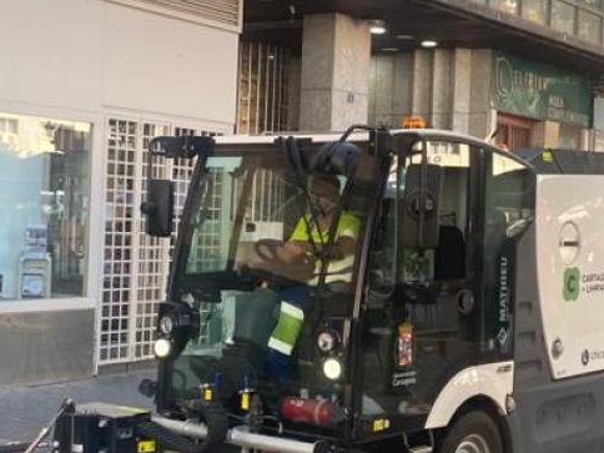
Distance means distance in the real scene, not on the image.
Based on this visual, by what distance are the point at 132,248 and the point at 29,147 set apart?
1625 mm

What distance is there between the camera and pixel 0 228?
1045cm

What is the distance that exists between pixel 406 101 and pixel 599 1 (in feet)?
11.8

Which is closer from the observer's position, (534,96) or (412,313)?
(412,313)

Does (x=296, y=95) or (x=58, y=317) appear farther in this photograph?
(x=296, y=95)

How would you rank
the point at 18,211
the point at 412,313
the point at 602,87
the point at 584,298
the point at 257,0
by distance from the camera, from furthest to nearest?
the point at 602,87 > the point at 257,0 > the point at 18,211 > the point at 584,298 > the point at 412,313

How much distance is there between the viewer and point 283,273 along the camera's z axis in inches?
236

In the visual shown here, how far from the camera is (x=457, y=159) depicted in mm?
6259

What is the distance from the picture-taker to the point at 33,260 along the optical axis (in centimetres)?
1075

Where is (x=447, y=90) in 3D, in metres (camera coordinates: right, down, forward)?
(2.10, -1.96, 17.09)

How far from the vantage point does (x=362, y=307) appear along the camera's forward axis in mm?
5713

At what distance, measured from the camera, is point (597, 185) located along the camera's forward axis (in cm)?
750

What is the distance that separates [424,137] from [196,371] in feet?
5.48

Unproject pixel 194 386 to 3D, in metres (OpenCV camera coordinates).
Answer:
(-0.55, 0.82, 6.07)

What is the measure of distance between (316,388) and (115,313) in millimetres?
6149

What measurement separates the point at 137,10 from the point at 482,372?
6399 mm

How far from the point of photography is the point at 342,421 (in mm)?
5606

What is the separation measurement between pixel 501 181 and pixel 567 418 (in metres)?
1.67

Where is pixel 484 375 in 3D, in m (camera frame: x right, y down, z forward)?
(0.99, 0.81, 6.43)

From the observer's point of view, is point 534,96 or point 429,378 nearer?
point 429,378

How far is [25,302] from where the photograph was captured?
10.6 meters

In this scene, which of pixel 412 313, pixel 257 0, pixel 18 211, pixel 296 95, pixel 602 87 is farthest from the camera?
pixel 602 87

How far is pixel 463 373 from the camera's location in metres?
6.26
